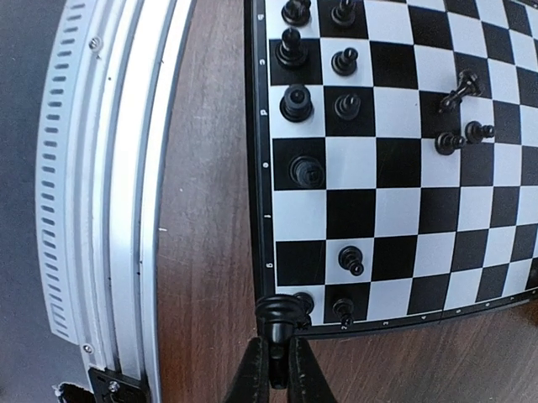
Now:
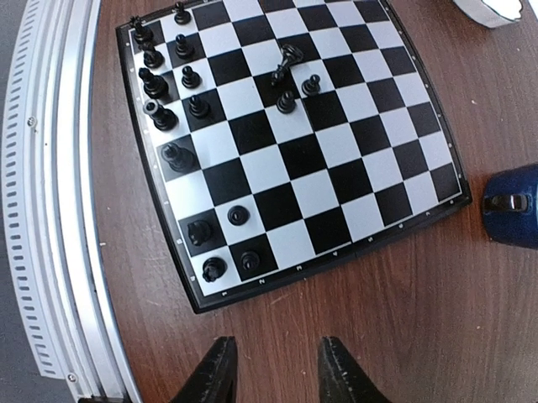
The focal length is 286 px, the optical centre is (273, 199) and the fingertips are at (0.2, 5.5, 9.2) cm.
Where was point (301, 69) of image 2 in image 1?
[469, 102]
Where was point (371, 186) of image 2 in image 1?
[484, 261]
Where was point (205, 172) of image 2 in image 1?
[329, 194]
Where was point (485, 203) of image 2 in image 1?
out of view
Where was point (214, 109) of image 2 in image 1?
[364, 116]
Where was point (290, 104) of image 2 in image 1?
[451, 145]
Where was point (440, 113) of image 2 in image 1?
out of view
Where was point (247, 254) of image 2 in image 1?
[344, 303]
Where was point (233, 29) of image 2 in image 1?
[407, 16]
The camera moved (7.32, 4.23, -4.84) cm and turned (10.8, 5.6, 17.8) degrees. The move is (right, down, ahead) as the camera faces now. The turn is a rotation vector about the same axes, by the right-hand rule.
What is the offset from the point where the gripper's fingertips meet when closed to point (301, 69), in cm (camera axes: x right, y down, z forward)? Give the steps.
Same point in image 1: (469, 102)
Lens distortion: too large to triangulate
Depth by eye ~ 22.9 cm
Right of the camera ~ 2.4 cm
Down from the camera ~ -11.2 cm
Offset = (right, down, depth) - fingertips = (2.4, -11.2, 22.9) - (0.2, 5.5, 9.2) = (2.2, -16.7, 13.7) cm
Would the fingertips close on that exact spot? no
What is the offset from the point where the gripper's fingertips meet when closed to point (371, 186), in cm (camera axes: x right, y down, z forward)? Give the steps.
Same point in image 1: (484, 261)
Lens distortion: too large to triangulate
Depth by eye ~ 23.1 cm
Right of the camera ~ 8.3 cm
Down from the camera ~ -1.0 cm
Offset = (right, down, depth) - fingertips = (8.3, -1.0, 23.1) - (0.2, 5.5, 9.2) = (8.1, -6.5, 13.9) cm
Would the fingertips close on that exact spot? no
